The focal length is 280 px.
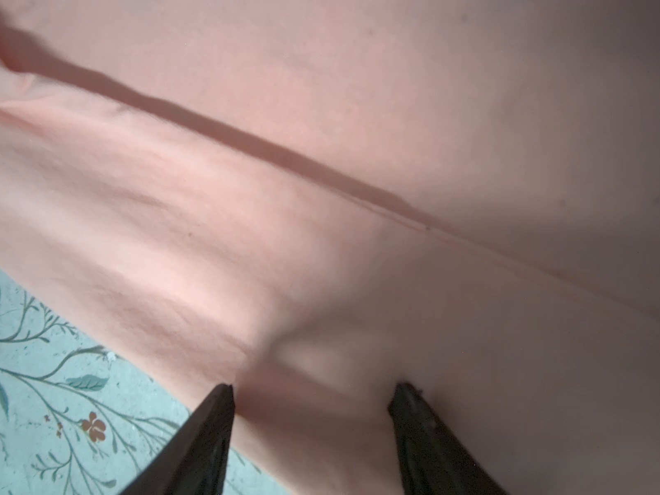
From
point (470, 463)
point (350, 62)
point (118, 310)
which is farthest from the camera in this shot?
point (118, 310)

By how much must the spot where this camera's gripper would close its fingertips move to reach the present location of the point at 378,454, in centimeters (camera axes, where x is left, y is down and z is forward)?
(-2.3, 2.1, 0.8)

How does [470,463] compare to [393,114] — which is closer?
[470,463]

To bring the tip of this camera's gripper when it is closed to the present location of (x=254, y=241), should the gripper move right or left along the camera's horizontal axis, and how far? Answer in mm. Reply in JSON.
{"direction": "left", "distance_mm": 21}

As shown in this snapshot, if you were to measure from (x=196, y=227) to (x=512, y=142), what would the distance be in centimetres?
10.4

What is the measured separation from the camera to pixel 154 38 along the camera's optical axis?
95 mm

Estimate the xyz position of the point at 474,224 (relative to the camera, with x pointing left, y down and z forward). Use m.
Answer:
(-0.045, -0.007, 0.089)

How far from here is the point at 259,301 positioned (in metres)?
0.10

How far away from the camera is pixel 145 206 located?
99 mm

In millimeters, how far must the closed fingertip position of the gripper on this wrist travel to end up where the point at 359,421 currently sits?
22

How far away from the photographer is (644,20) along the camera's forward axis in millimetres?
74

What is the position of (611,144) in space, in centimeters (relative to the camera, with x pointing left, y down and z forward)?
(-7.5, -2.6, 7.8)

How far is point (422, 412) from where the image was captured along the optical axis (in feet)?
0.27

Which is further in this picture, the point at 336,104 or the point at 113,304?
the point at 113,304

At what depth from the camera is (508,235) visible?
0.286ft

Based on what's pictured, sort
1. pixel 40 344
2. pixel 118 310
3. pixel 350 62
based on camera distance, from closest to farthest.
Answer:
pixel 350 62 → pixel 118 310 → pixel 40 344

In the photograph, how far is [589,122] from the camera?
79mm

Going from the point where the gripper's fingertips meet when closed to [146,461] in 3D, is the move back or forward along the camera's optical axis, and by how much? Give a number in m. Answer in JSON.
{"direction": "forward", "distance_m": 0.035}

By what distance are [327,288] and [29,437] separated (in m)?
0.20

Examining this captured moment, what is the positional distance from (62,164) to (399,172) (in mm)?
128

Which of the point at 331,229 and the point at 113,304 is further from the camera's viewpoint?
the point at 113,304

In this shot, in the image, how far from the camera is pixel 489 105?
8.3cm

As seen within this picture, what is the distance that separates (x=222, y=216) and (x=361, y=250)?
0.163 ft

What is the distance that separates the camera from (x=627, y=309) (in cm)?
8.3

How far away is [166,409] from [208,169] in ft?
0.34

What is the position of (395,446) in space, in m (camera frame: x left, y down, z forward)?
(-0.023, 0.066, 0.101)

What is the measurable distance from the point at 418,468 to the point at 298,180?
0.291ft
